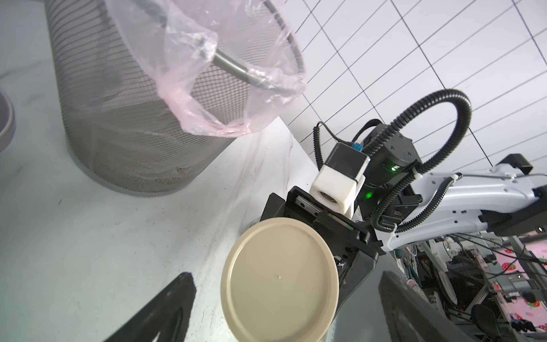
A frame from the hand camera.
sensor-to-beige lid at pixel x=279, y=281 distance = 13 cm
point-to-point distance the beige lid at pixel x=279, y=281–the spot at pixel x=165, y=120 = 17 cm
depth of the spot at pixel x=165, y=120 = 18 cm
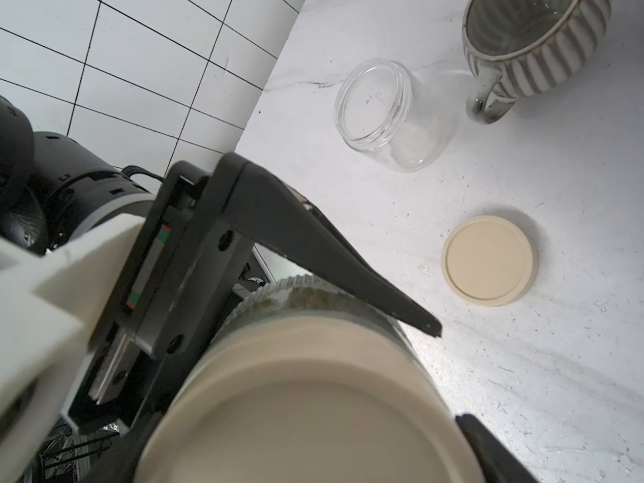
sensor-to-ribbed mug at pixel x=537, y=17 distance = 31 cm
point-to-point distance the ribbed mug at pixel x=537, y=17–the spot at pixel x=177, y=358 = 38 cm
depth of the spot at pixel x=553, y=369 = 30 cm
